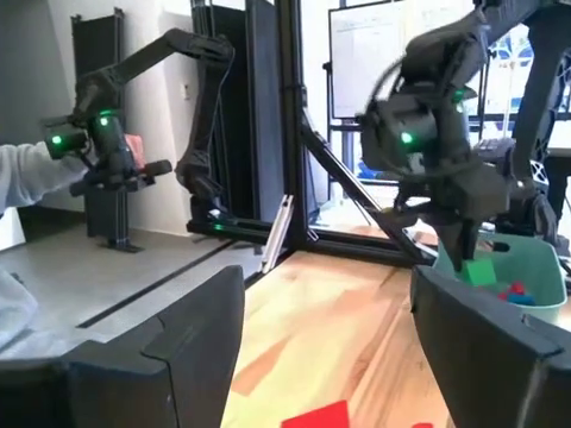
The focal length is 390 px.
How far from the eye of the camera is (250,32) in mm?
2465

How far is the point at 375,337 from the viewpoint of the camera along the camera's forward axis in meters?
0.471

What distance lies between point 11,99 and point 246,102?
2.135 metres

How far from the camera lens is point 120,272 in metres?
2.635

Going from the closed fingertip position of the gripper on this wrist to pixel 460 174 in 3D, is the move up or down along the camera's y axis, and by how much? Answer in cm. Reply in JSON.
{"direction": "up", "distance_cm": 6.1}

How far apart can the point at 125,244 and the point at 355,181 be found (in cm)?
285.0

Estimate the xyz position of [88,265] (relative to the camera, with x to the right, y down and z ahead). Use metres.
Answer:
(-1.401, 0.369, 2.777)

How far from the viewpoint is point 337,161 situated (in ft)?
2.162

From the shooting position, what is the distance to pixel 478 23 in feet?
1.339

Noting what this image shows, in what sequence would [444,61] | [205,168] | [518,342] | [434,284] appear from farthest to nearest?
[205,168] → [444,61] → [434,284] → [518,342]

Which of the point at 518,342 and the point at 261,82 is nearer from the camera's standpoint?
the point at 518,342

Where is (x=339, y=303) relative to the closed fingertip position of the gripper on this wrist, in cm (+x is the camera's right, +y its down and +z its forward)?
(6.4, 10.9, 44.0)

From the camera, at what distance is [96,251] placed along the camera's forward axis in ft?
9.921

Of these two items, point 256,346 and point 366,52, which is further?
point 366,52

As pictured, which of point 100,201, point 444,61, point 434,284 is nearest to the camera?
point 434,284

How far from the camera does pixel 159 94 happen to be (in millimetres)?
2869

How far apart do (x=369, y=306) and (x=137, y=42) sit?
2911 millimetres

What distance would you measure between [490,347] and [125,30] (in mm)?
3293

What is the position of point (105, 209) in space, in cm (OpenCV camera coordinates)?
(-145.5, -3.3, 315.5)

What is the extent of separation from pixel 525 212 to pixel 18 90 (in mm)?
3857

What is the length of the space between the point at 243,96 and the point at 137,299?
4.811 ft

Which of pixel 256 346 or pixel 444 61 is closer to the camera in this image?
pixel 444 61

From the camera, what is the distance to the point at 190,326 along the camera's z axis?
7.1cm

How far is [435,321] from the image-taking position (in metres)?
0.088

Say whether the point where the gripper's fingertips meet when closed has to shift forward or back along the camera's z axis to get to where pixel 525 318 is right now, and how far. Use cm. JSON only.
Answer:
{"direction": "back", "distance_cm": 3.7}

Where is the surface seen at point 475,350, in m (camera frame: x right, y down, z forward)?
(0.036, 0.026, 0.073)

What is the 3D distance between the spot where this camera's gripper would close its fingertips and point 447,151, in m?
0.340
